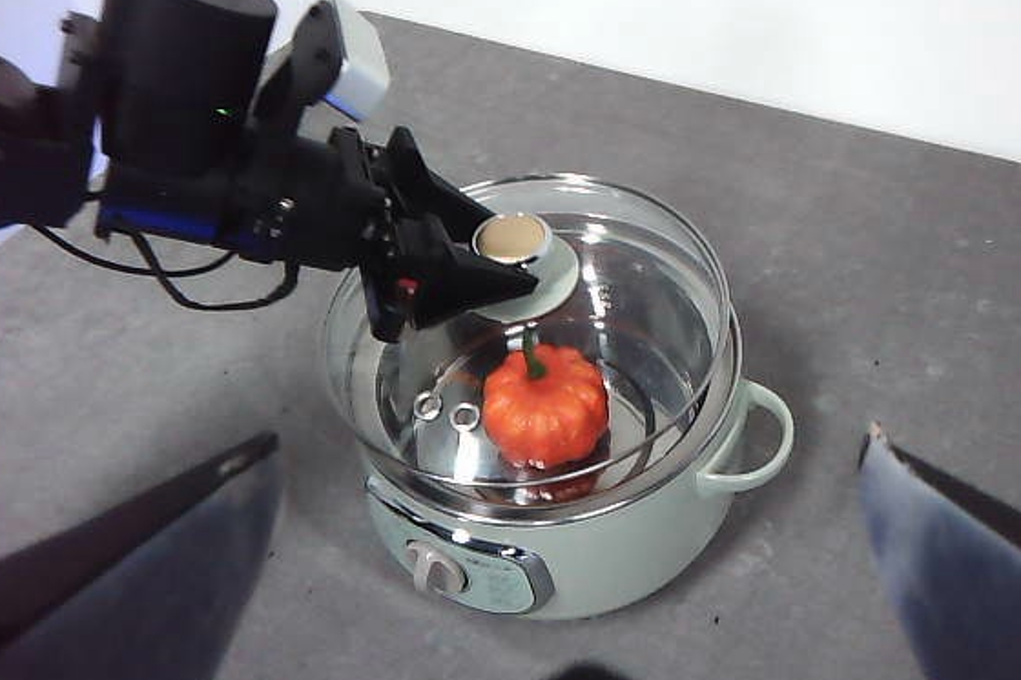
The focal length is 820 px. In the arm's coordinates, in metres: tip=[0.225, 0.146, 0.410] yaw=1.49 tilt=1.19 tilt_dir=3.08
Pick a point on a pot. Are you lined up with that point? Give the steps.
Pot: pixel (598, 564)
Spot straight below the gripper: below the picture
Offset right in the picture ≈ 0.002 m
Offset up in the picture ≈ 0.146 m
Picture right, in the arm's axes = (cos(yaw), sin(yaw)) = (cos(1.49), sin(1.49)) = (0.081, 0.997)
Picture up, in the arm's axes = (-sin(yaw), cos(yaw)) = (-0.997, 0.081)
Move = offset right * picture right + offset up * picture up = 0.002 * (0.081, 0.997) + 0.146 * (-0.997, 0.081) = (-0.145, 0.014) m
Target = tip + move = (0.225, 0.146) + (-0.145, 0.014) = (0.080, 0.160) m
Length of the move = sqrt((-0.145)^2 + 0.014^2) = 0.146 m
Lined up (within 0.02 m)? 0.146 >= 0.02, so no
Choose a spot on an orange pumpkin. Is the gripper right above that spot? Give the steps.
Orange pumpkin: pixel (544, 403)
Spot straight below the gripper: below the picture
Offset right in the picture ≈ -0.030 m
Offset up in the picture ≈ 0.244 m
Picture right, in the arm's axes = (cos(yaw), sin(yaw)) = (cos(1.49), sin(1.49)) = (0.081, 0.997)
Picture up, in the arm's axes = (-sin(yaw), cos(yaw)) = (-0.997, 0.081)
Move = offset right * picture right + offset up * picture up = -0.030 * (0.081, 0.997) + 0.244 * (-0.997, 0.081) = (-0.246, -0.010) m
Target = tip + move = (0.225, 0.146) + (-0.246, -0.010) = (-0.021, 0.136) m
Length of the move = sqrt((-0.246)^2 + (-0.010)^2) = 0.246 m
Lined up (within 0.02 m)? 0.246 >= 0.02, so no
